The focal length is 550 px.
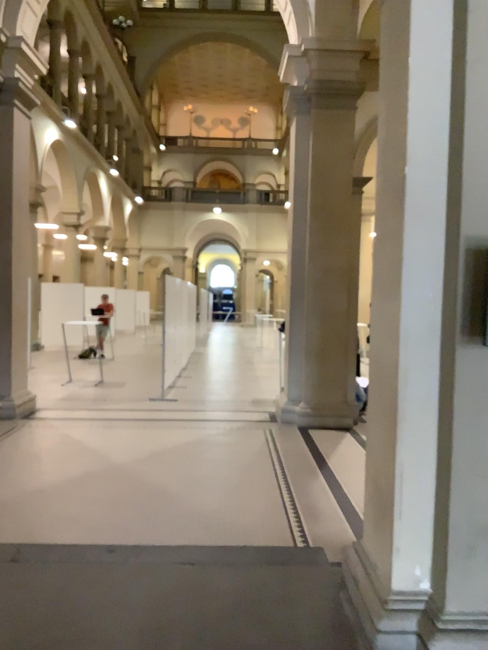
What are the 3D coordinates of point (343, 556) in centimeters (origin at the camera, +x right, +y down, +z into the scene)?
(61, 146, 336)

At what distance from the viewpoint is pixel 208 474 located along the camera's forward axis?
4.78 meters

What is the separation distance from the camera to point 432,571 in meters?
2.34

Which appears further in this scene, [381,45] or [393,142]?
[381,45]

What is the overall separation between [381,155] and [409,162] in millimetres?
502

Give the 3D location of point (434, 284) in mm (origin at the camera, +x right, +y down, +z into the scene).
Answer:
(825, -144, 2357)

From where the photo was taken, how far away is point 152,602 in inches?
110

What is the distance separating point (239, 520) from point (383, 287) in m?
2.08

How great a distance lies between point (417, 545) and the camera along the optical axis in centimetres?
242

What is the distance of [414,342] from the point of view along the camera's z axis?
2.38 m

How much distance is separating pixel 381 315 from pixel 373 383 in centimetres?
39

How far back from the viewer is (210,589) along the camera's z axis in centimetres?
293

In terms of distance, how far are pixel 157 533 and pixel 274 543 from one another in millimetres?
764

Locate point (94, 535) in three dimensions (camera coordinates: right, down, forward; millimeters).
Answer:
(-955, 1399, 3512)

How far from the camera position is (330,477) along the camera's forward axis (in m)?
4.80

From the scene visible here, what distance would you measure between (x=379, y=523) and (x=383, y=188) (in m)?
1.66

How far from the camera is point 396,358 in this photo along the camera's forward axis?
7.92ft

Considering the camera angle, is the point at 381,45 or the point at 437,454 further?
the point at 381,45

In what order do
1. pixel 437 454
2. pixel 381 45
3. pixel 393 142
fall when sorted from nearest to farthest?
pixel 437 454 < pixel 393 142 < pixel 381 45

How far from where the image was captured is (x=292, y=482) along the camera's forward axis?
4.64 metres

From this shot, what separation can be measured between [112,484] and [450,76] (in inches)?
147

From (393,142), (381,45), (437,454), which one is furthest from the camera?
(381,45)
